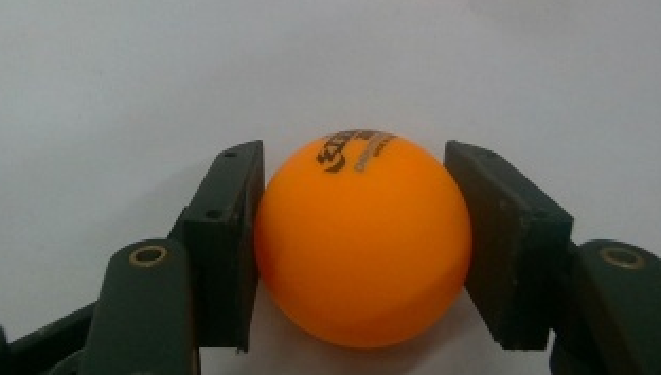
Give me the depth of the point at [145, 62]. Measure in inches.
around 5.1 inches
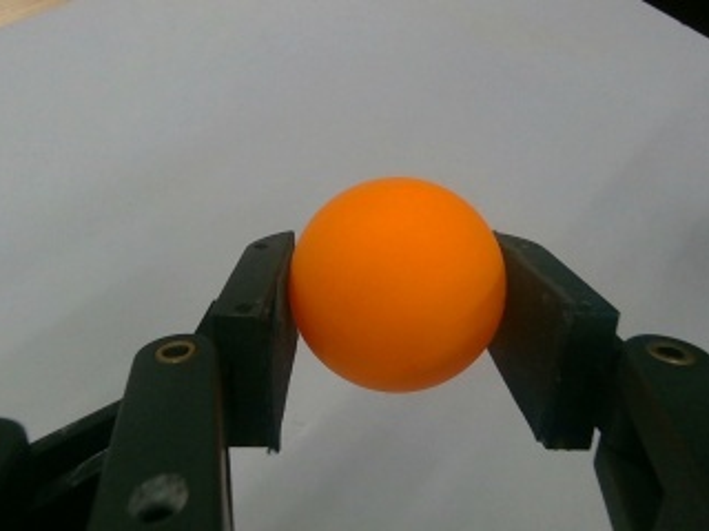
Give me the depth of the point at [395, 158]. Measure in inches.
around 9.6 inches
